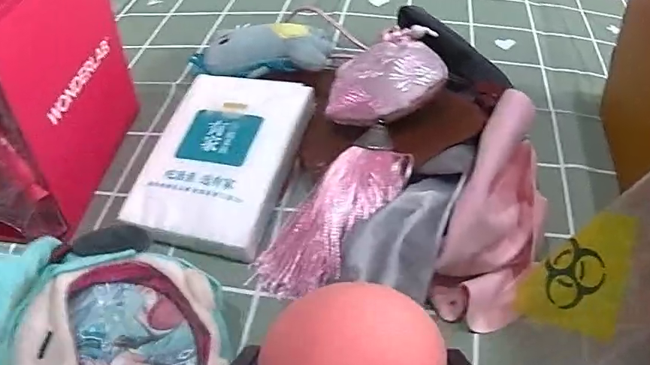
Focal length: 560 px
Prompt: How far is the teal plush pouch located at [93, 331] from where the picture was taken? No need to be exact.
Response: 19 centimetres

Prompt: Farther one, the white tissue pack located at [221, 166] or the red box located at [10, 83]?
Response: The white tissue pack

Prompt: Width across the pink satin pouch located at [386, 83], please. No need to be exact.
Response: 6 centimetres

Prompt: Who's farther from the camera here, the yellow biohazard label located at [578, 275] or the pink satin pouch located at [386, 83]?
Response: The pink satin pouch

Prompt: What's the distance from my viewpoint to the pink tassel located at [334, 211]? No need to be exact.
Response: 24 centimetres

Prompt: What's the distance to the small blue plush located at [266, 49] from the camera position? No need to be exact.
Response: 31 centimetres

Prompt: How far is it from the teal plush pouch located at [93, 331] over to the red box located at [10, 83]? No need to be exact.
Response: 11 centimetres

